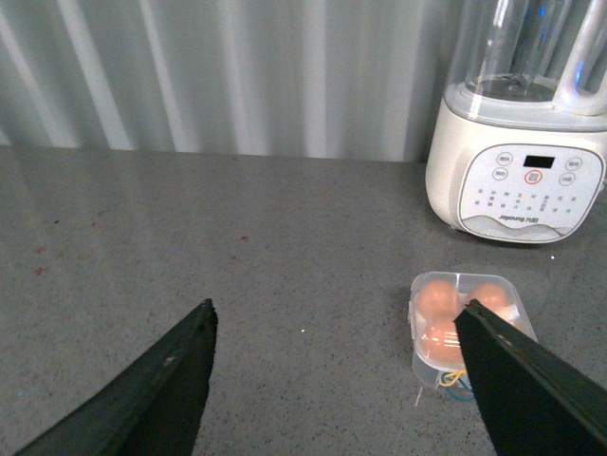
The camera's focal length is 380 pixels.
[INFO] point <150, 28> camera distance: 67.7 centimeters
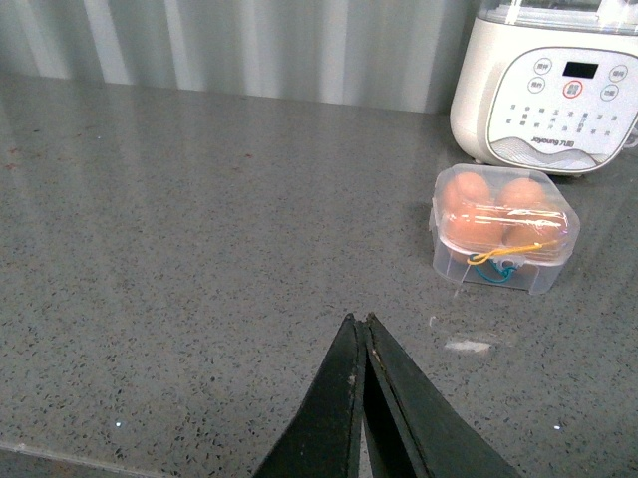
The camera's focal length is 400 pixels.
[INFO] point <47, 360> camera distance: 24.5 centimeters
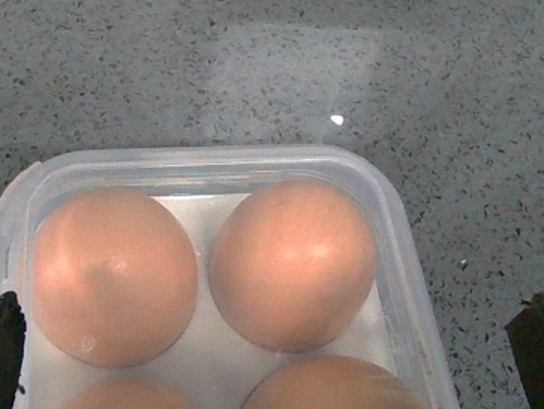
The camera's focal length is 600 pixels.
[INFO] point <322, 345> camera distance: 15.6 centimeters
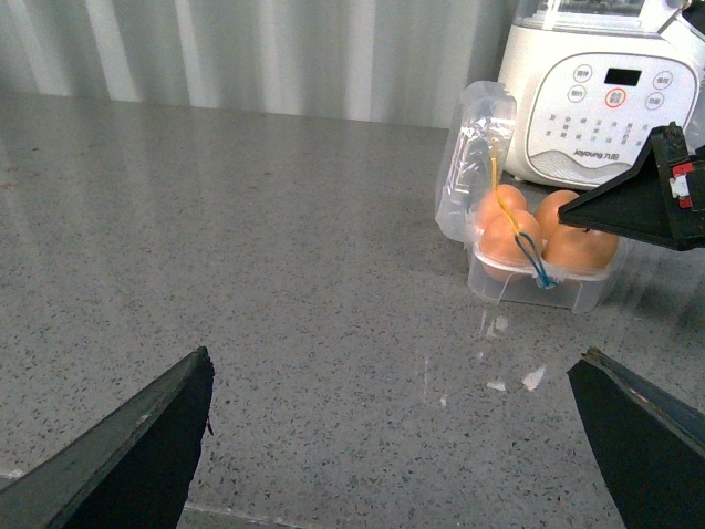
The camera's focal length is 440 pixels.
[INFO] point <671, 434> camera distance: 7.3 centimeters
